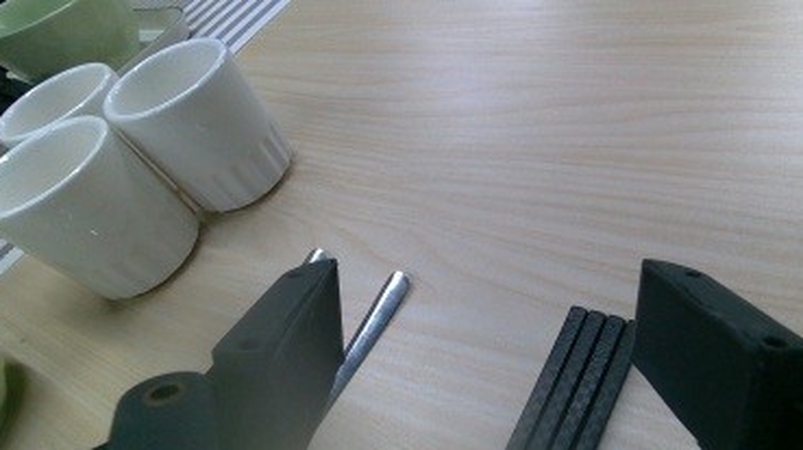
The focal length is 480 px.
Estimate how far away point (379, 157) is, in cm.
25.2
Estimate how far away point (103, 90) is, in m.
0.234
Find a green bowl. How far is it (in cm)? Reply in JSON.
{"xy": [48, 35], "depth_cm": 35.1}
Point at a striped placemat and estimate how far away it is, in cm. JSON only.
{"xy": [209, 22], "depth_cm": 43.7}
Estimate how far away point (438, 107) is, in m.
0.265
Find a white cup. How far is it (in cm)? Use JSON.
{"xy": [83, 209], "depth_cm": 19.4}
